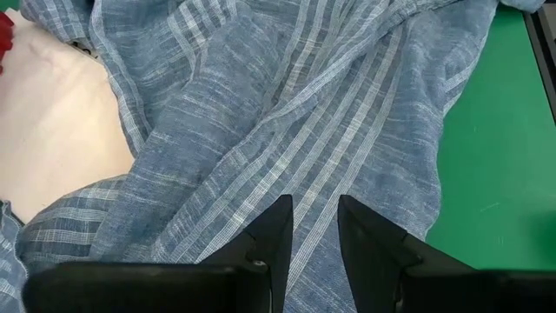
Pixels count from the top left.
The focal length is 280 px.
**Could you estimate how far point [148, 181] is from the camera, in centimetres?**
18.2 cm

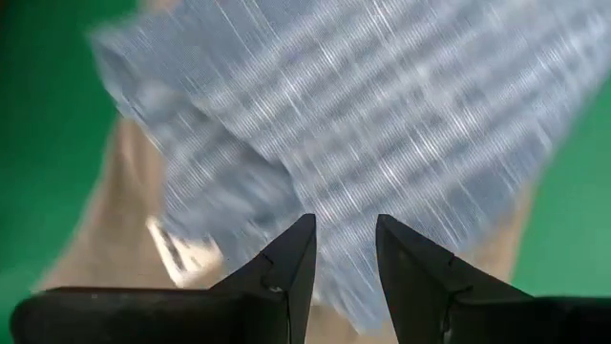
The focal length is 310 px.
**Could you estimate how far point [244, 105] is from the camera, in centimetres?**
23.1 cm

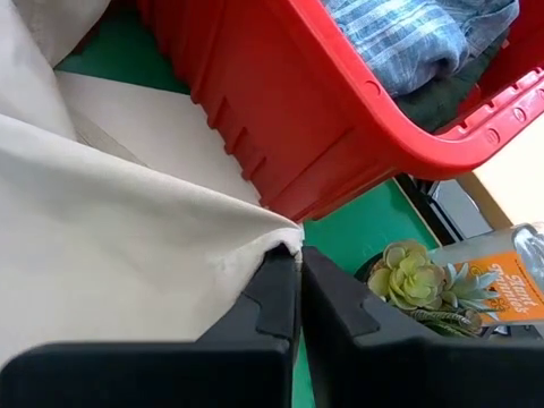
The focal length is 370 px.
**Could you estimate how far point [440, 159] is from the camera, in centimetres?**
18.8 cm

